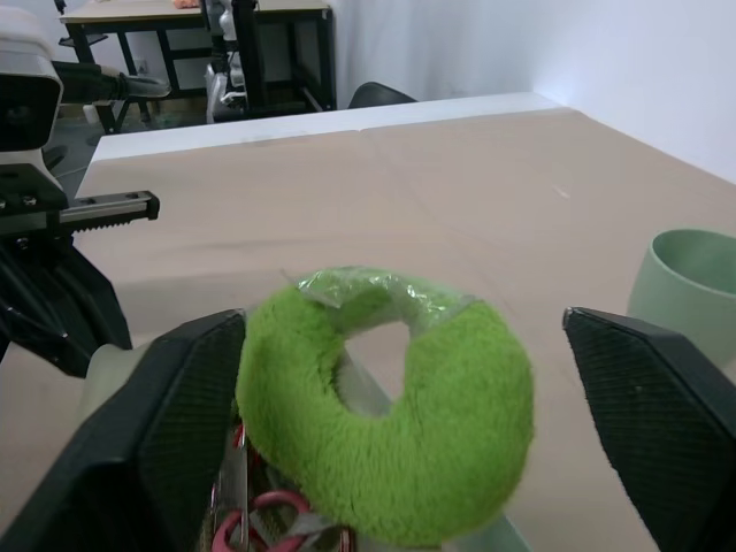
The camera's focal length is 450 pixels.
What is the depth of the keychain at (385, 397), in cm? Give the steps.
True span ≈ 5.4 cm
Endpoints: (354, 528), (414, 278)
Apparent span = sqrt((414 - 354)^2 + (528 - 278)^2) = 257 px
Distance from the camera = focal length * true span / apparent span = 450 * 5.4 / 257 = 9.5 cm
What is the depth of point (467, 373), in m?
0.092
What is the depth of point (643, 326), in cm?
8.2
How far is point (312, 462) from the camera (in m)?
0.101
